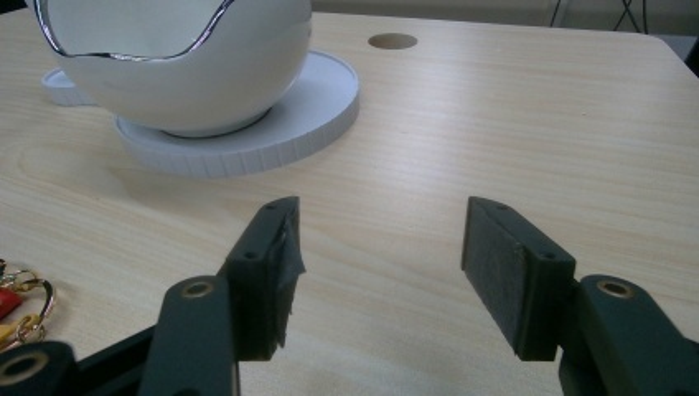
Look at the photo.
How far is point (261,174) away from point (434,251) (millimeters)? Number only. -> 106
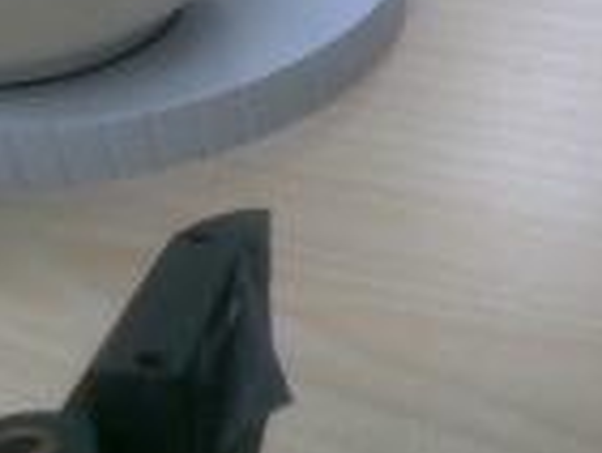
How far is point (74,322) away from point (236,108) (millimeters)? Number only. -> 62
